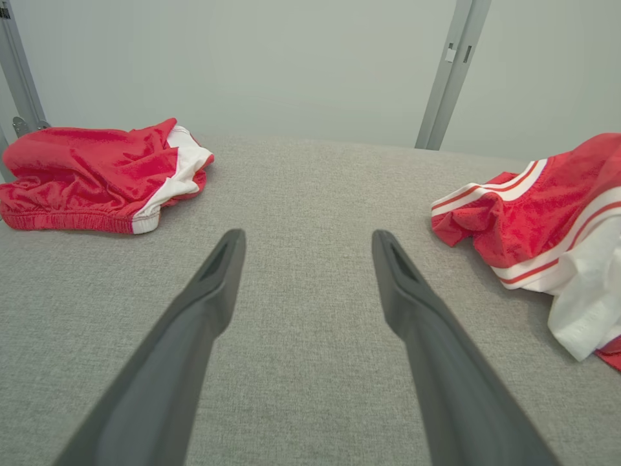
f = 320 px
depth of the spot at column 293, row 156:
40 cm
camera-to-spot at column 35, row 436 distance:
15 cm
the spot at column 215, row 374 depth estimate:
18 cm
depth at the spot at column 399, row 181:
37 cm
